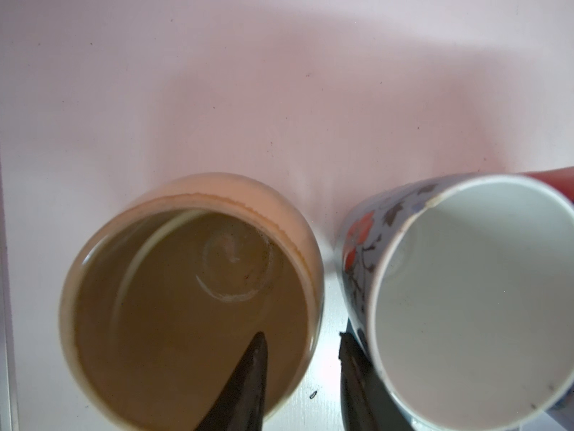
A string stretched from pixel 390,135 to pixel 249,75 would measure 104mm.
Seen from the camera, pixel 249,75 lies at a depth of 161mm.
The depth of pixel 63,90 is 160mm.
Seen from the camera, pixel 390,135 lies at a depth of 167mm.
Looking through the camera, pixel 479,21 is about 161mm away.
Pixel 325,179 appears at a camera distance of 169mm.
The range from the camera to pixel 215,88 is 161mm.
